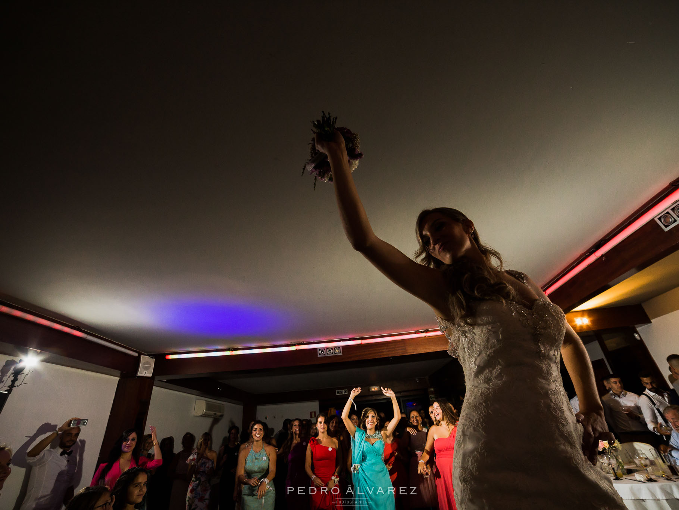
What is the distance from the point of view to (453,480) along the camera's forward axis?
75 cm

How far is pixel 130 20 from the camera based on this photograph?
1571 mm

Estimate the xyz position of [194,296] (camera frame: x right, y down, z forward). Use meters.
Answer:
(-1.78, 0.52, 4.15)

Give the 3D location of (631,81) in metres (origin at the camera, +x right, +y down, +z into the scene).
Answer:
(1.77, -1.05, 1.93)

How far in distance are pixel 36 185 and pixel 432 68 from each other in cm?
276

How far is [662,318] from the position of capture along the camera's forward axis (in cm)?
522

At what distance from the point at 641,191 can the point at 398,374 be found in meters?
8.00

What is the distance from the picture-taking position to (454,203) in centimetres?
291

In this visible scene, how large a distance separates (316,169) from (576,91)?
6.21ft

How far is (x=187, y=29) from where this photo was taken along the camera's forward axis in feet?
5.29

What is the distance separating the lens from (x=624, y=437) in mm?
5052

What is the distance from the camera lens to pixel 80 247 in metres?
3.12

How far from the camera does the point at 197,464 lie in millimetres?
5654

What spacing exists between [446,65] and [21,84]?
88.5 inches

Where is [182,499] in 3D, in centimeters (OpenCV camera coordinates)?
(-289, 453, 625)

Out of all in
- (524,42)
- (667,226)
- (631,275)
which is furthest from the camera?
(631,275)

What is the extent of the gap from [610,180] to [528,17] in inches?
73.8

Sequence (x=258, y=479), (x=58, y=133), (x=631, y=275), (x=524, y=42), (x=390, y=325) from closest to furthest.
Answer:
(x=524, y=42) → (x=58, y=133) → (x=631, y=275) → (x=258, y=479) → (x=390, y=325)

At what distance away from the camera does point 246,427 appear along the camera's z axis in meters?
10.1

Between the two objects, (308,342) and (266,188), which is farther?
(308,342)

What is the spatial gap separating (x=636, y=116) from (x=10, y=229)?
190 inches

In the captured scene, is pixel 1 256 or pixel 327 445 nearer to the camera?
pixel 1 256

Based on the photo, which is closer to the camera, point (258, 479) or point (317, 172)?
point (317, 172)
